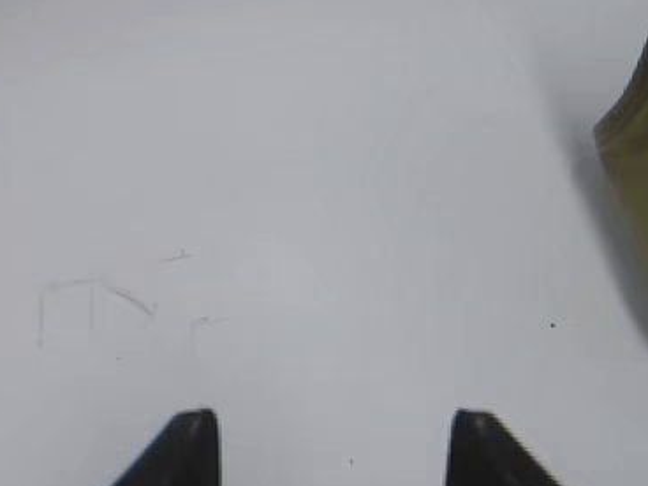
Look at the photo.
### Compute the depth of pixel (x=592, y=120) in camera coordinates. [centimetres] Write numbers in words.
Fifty-two centimetres.

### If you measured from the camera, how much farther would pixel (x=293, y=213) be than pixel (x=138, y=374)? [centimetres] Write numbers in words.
Seven centimetres.

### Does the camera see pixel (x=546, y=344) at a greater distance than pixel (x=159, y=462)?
Yep.

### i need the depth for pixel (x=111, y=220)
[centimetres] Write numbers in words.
Forty-eight centimetres.

